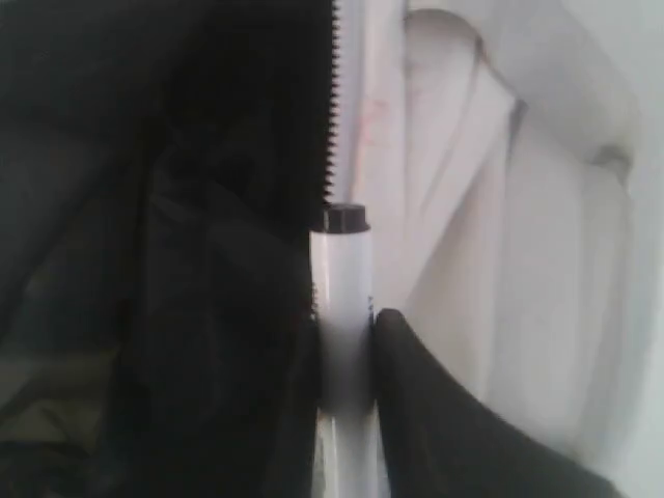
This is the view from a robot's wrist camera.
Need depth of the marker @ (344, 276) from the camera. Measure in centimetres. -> I'd estimate 11 cm.
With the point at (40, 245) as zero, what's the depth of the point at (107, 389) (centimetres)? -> Roughly 7 cm.
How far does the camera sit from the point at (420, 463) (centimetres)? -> About 6 cm from the camera.
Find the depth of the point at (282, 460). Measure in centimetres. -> About 6 cm from the camera.
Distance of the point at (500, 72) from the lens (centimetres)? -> Around 24 cm.
